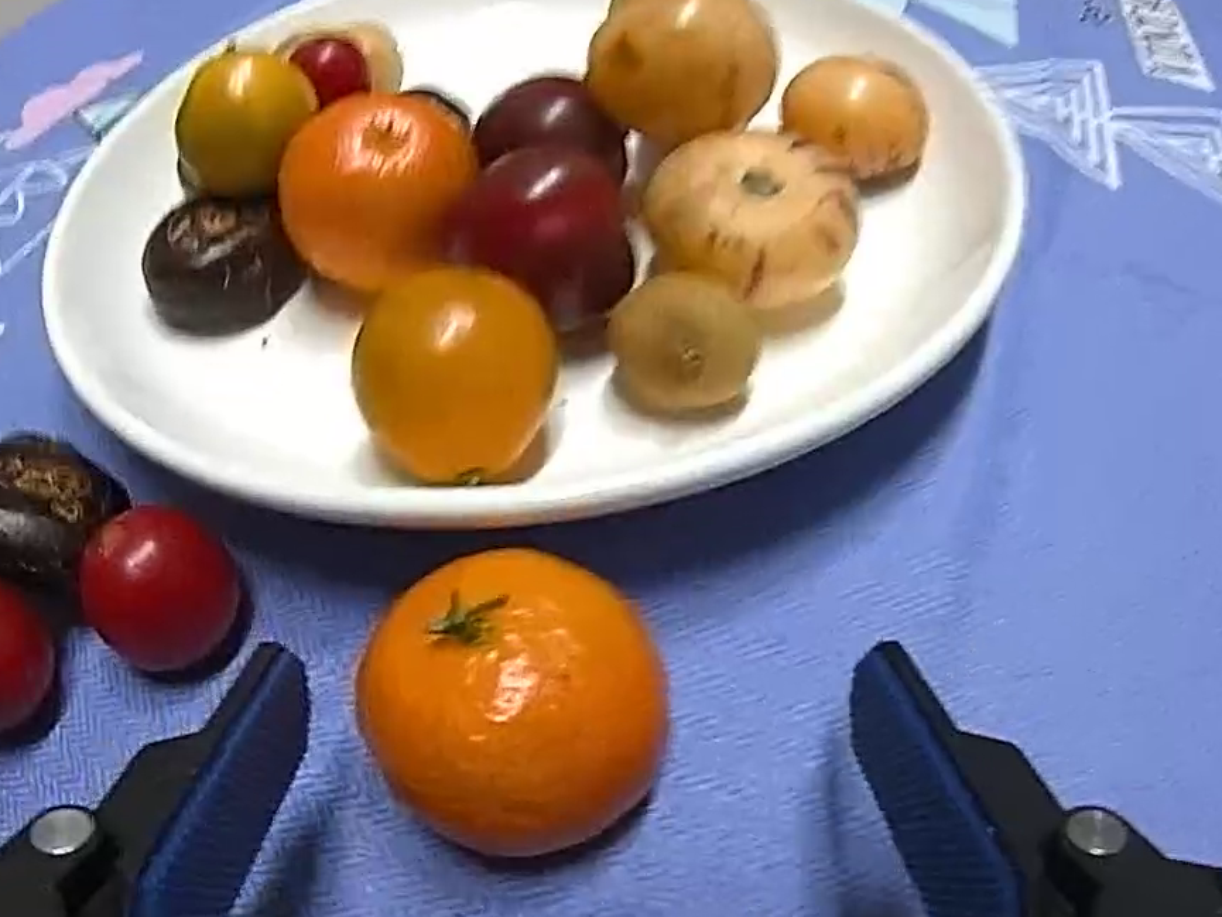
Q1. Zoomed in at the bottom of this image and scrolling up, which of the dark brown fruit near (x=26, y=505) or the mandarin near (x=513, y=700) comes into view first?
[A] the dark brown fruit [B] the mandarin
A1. B

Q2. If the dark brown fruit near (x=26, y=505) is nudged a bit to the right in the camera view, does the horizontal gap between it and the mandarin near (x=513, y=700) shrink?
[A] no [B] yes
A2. B

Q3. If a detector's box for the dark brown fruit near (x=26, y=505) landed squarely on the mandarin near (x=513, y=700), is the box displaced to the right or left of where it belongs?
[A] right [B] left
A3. A

